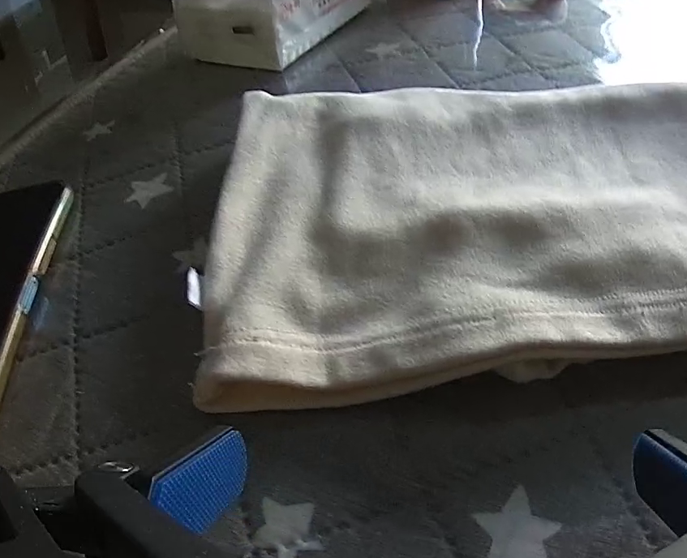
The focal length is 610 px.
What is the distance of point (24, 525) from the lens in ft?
0.247

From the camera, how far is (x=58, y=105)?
37.6 centimetres

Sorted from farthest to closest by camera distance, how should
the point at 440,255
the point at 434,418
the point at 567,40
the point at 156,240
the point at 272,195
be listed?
the point at 567,40, the point at 156,240, the point at 272,195, the point at 440,255, the point at 434,418

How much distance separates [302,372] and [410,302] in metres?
0.043

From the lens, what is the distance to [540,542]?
154 millimetres

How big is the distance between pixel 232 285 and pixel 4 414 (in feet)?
0.353

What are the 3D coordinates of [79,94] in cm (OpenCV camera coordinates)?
(-19.1, -12.8, 38.3)

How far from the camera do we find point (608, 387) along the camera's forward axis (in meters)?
0.187

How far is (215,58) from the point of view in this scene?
0.379m

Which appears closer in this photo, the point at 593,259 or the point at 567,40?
the point at 593,259

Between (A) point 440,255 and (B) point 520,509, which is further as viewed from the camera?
(A) point 440,255

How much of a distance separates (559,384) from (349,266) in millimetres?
83

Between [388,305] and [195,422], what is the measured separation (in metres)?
0.077

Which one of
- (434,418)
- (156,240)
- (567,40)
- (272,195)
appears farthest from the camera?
(567,40)

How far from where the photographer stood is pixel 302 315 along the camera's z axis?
8.00 inches

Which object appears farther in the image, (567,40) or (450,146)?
(567,40)

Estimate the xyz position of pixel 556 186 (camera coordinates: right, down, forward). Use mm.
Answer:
(85, -38, 230)

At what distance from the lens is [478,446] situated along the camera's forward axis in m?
0.179

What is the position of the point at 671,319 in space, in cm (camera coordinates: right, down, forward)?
(10.8, 1.3, 17.8)

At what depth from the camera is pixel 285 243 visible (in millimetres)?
222

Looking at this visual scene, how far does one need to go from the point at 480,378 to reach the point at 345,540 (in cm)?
7.1

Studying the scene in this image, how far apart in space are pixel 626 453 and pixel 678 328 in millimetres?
45

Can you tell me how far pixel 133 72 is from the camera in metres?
0.392
